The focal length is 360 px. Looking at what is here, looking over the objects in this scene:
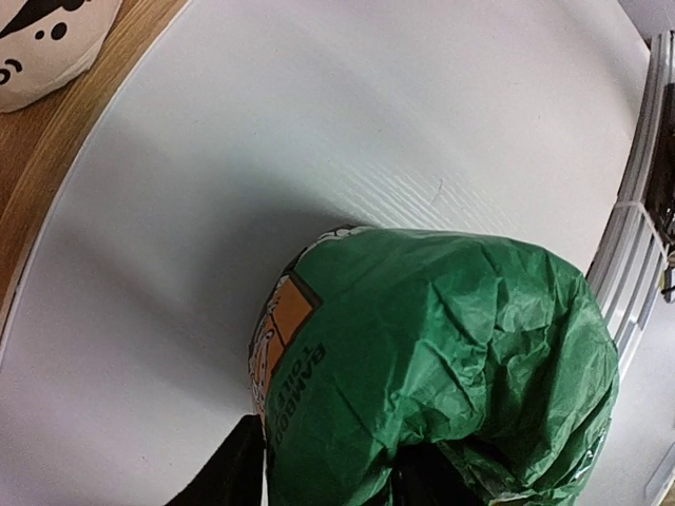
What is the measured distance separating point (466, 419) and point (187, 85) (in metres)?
0.180

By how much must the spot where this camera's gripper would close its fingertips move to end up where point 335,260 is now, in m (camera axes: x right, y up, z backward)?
(0.003, 0.049, -0.015)

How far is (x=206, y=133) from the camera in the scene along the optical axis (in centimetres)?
16.2

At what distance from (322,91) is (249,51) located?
4.4cm

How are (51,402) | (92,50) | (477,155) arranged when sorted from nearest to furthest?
(92,50), (51,402), (477,155)

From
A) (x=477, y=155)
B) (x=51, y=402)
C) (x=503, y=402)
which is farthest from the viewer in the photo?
(x=477, y=155)

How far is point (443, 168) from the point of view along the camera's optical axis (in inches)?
7.63

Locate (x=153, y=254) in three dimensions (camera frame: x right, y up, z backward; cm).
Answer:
(-8.3, -0.4, -15.8)

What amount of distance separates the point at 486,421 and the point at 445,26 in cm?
22.2

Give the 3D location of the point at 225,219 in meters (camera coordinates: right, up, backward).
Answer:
(-0.049, 0.013, -0.166)

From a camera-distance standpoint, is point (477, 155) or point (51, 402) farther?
point (477, 155)

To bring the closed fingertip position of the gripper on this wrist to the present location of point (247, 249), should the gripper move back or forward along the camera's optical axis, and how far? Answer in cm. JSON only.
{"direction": "forward", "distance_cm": 7.6}

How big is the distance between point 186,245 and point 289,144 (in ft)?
0.229

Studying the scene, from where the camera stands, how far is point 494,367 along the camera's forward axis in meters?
0.074

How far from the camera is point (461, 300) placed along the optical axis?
0.228ft

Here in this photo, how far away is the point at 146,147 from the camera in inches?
6.09

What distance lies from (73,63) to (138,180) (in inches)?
2.58

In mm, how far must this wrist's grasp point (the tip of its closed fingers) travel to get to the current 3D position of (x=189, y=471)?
127

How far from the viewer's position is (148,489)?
0.157 metres

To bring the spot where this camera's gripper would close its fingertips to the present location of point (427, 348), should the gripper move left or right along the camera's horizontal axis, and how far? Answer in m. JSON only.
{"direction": "right", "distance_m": 0.020}

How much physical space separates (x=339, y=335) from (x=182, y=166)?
12.4 cm

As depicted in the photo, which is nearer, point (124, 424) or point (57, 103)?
point (57, 103)

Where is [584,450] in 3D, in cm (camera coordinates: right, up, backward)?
(7.4, -5.9, -7.3)

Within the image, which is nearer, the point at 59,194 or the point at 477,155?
the point at 59,194

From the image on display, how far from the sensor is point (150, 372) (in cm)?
15.8

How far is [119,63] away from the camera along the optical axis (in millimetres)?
140

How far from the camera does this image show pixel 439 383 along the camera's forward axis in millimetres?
68
